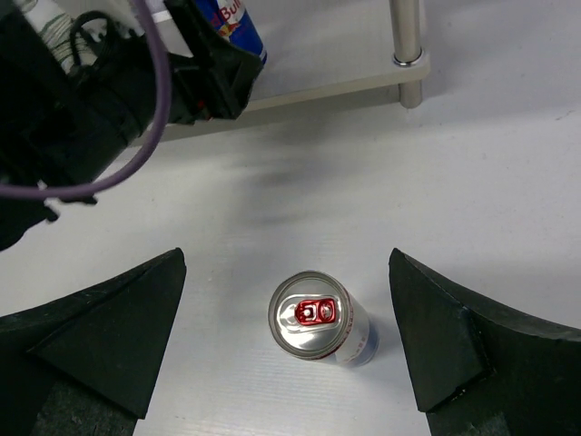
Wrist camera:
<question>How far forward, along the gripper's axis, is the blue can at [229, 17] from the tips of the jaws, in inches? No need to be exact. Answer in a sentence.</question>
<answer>The approach depth from the fingertips to the blue can at [229, 17] is about 11 inches.</answer>
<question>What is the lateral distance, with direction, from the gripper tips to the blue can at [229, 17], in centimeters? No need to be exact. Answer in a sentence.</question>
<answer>Lining my fingers up with the blue can at [229, 17] takes a sideways move of 6 centimeters left.</answer>
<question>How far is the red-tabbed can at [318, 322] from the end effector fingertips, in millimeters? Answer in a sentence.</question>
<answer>Right now, the red-tabbed can at [318, 322] is 75 millimeters from the gripper tips.</answer>
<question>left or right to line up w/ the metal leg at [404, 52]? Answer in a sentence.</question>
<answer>Horizontally, the metal leg at [404, 52] is offset from the gripper to the right.</answer>
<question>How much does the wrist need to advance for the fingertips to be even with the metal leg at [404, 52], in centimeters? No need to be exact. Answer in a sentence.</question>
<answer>The forward distance from the fingertips along the gripper's pointing direction to the metal leg at [404, 52] is 26 centimeters.</answer>
